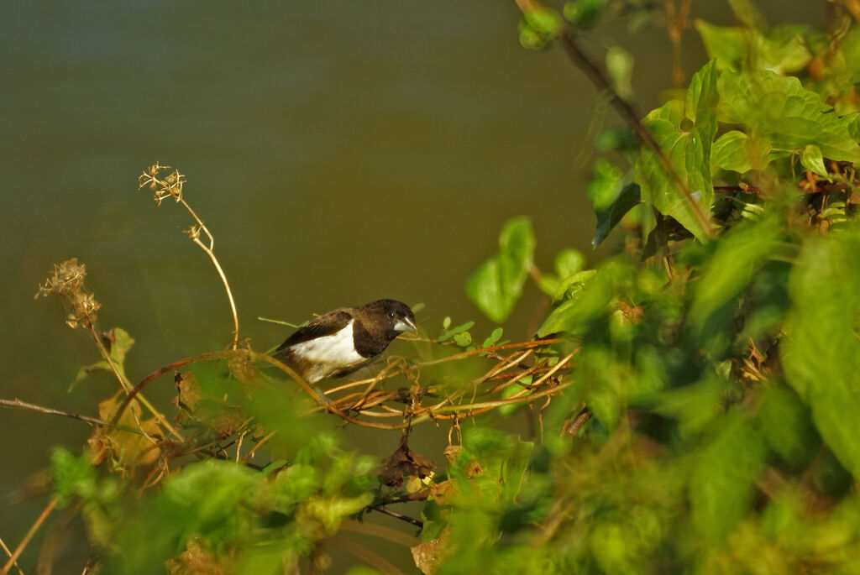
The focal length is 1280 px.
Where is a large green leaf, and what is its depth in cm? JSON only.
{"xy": [683, 154], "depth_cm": 79.9}
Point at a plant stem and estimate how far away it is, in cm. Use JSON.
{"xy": [217, 266], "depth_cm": 87.5}
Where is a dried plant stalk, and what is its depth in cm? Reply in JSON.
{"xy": [192, 232], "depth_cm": 89.7}
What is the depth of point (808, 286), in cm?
64.1
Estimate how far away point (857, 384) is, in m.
0.634
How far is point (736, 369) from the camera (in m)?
0.754
